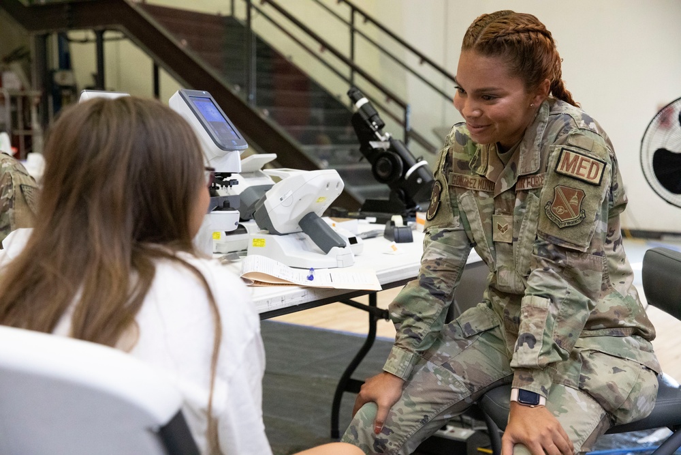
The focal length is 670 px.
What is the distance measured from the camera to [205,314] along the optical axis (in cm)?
78

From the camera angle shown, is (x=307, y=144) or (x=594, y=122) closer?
(x=594, y=122)

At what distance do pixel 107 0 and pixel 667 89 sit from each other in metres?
4.87

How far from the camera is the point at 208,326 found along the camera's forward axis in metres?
0.78

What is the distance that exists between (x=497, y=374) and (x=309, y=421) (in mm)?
1203

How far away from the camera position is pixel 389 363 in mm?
1488

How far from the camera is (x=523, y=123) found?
1.44 m

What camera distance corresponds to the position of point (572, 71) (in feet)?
19.1

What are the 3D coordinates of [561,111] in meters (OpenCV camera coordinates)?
(0.47, -0.25, 1.44)

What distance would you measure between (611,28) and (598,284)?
197 inches

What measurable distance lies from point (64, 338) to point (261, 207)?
1.05 m

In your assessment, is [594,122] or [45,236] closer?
[45,236]

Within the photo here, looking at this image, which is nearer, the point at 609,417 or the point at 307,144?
the point at 609,417

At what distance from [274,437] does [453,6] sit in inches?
195

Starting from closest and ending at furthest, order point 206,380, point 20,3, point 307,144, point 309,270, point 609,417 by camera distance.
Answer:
point 206,380
point 609,417
point 309,270
point 307,144
point 20,3

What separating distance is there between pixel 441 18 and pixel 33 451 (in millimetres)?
6173

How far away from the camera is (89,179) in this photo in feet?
2.60

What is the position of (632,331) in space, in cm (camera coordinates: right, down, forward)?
(62, 22, 143)

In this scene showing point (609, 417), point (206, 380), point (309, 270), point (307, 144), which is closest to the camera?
point (206, 380)

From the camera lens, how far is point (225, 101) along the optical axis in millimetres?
5453

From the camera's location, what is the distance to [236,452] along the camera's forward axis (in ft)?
2.68

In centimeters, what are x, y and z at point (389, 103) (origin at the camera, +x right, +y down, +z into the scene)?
(39, -99, 536)

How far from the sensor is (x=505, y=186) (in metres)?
1.49
